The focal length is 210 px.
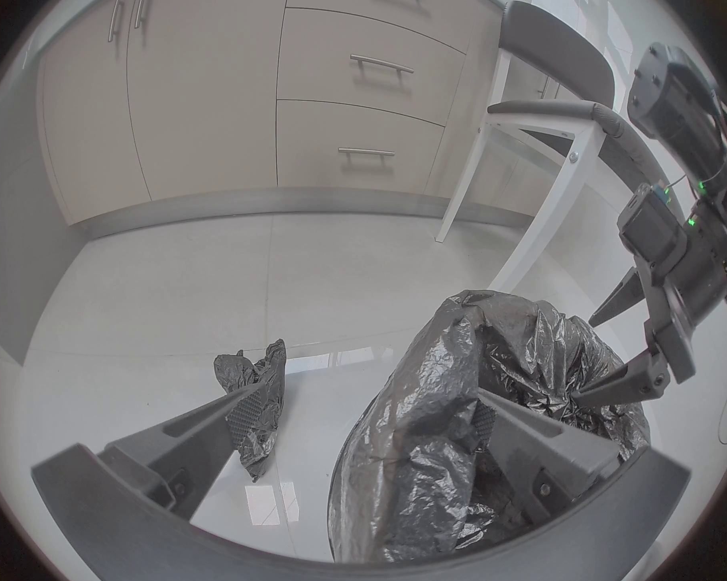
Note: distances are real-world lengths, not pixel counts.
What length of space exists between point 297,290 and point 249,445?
0.973 ft

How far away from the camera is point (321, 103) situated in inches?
14.40

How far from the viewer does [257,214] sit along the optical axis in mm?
583

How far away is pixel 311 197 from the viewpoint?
23.43 inches

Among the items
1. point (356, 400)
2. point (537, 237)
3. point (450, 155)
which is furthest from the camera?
point (450, 155)

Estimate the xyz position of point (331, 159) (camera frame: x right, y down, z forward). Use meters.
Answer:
(-0.083, -0.343, 0.480)

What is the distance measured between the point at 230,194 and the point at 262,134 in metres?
0.212

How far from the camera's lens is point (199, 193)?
0.426 meters

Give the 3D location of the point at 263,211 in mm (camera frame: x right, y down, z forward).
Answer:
(-316, -252, 586)

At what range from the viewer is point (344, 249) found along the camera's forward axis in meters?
0.535

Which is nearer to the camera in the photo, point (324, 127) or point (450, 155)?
point (324, 127)

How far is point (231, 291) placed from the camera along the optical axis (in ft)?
1.247

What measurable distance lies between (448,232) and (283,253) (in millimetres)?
583

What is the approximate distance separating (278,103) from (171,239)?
46.8 centimetres

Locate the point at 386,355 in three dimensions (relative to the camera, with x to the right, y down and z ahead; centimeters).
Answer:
(4.2, 11.4, 35.6)

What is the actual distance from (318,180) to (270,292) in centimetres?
33.5

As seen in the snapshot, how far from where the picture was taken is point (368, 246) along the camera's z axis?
564 millimetres

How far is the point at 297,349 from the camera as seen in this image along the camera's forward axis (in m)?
0.330

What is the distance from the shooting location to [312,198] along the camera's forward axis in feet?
1.970

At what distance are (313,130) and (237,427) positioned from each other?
0.566 meters

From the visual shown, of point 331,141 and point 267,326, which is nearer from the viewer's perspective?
point 267,326

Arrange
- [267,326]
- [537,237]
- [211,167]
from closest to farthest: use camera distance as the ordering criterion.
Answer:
[537,237]
[267,326]
[211,167]

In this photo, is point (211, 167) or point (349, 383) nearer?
point (349, 383)
